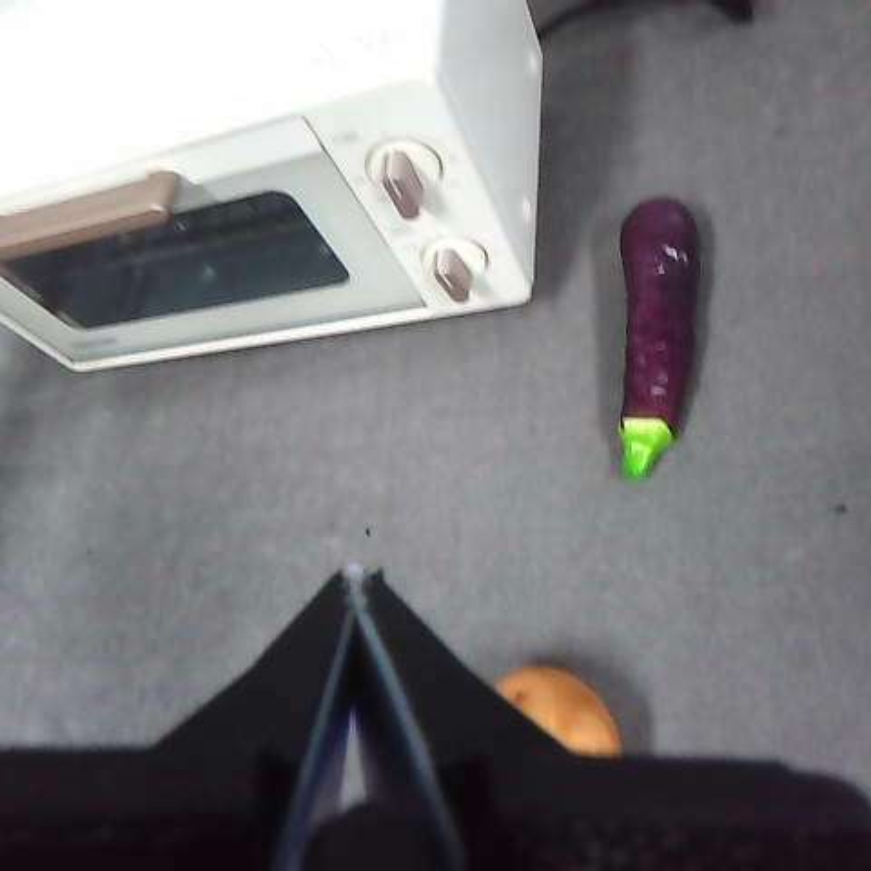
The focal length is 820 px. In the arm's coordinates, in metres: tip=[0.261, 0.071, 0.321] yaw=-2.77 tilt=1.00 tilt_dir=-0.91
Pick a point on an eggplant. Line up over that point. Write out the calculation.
Eggplant: at (661, 234)
Spot straight below the gripper: (625, 827)
Error right in the picture: about 0.072 m
Error up in the picture: about 0.290 m
Picture right, in the arm's axes = (cos(yaw), sin(yaw)) = (cos(-2.77), sin(-2.77)) = (-0.932, -0.363)
Picture up, in the arm's axes = (-sin(yaw), cos(yaw)) = (0.363, -0.932)
Move = error right * picture right + error up * picture up = 0.072 * (-0.932, -0.363) + 0.290 * (0.363, -0.932) = (0.038, -0.296) m
Goal = tip + move = (0.261, 0.071) + (0.038, -0.296) = (0.299, -0.225) m
Distance to move = sqrt(0.038^2 + (-0.296)^2) = 0.298 m
Already lined up (within 0.02 m)? 0.298 >= 0.02, so no
